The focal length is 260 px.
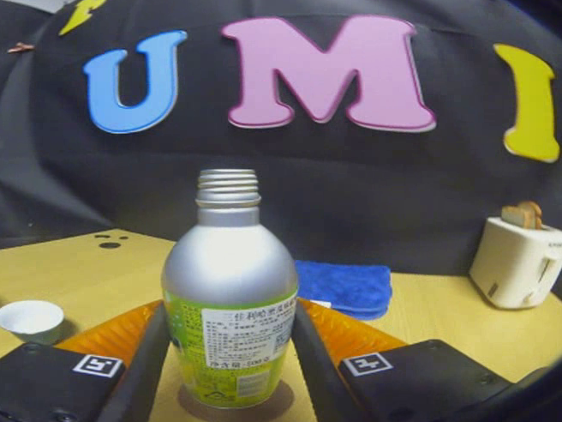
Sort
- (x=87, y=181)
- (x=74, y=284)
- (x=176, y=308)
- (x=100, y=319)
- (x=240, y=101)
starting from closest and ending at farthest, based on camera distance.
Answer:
(x=176, y=308), (x=100, y=319), (x=74, y=284), (x=240, y=101), (x=87, y=181)

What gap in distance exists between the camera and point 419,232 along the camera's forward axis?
17.38 inches

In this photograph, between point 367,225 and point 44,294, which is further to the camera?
point 367,225

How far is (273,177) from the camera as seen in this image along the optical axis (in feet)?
1.59

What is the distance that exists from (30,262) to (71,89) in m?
0.55

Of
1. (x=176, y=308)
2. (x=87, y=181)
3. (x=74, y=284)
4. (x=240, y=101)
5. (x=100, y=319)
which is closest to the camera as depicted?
(x=176, y=308)

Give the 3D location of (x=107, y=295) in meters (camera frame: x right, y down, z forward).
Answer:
(-0.258, 0.148, 0.309)

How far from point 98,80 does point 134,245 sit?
52.3 cm

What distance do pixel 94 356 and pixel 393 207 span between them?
1.562 feet

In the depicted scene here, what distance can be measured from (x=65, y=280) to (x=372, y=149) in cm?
60.2

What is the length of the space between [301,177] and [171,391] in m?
0.42

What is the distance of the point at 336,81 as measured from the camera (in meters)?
0.39

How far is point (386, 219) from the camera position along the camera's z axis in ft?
1.49

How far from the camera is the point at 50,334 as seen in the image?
0.473ft

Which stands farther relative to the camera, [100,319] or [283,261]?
[100,319]

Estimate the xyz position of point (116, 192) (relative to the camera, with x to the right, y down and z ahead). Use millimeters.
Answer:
(-432, -60, 591)

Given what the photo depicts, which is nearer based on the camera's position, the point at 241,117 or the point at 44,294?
the point at 44,294

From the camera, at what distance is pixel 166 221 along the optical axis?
1.917ft

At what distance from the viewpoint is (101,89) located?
47.5cm

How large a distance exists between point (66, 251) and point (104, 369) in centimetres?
59.0

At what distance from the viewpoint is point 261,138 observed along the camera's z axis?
0.46 m

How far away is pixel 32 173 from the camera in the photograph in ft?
1.53

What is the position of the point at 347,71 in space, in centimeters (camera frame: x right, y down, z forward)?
(13.2, -27.3, 37.6)
